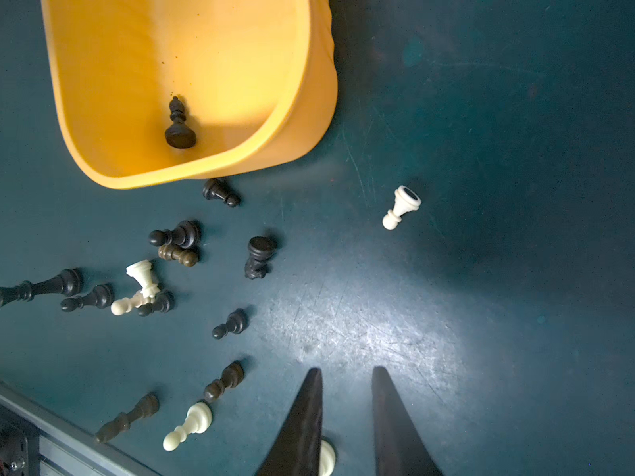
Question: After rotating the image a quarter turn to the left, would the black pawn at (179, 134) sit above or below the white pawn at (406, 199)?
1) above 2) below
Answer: 2

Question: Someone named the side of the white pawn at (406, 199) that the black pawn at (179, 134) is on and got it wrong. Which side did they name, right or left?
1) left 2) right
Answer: 2

